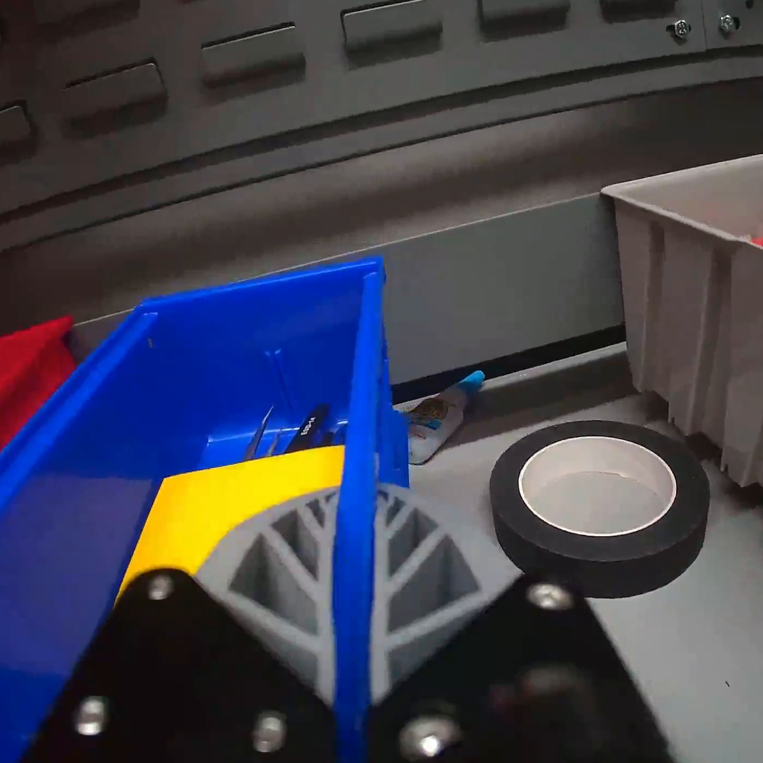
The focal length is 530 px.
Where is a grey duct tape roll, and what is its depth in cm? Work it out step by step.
Position in the image: (601, 505)
Endpoints: (492, 509), (708, 509)
Apparent span = 708 - 492 = 216 px
True span: about 10.4 cm
Depth = focal length * true span / apparent span = 530 * 10.4 / 216 = 25.5 cm
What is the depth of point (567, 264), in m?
0.290
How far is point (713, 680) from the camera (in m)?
0.182
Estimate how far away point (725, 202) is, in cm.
28.1
